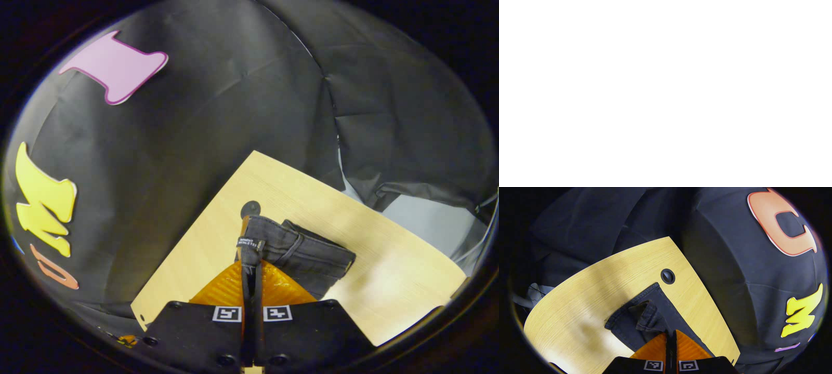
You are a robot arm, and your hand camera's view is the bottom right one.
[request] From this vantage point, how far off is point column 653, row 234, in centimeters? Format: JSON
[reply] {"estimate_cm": 46.7}
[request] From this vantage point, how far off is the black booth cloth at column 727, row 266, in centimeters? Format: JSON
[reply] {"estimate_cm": 31.5}
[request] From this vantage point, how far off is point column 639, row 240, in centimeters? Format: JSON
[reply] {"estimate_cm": 53.5}
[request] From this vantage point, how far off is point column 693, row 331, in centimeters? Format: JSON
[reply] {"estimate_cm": 30.7}
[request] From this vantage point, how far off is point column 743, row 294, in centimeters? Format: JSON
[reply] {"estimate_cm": 32.0}
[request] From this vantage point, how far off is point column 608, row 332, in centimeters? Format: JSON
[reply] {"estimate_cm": 17.1}
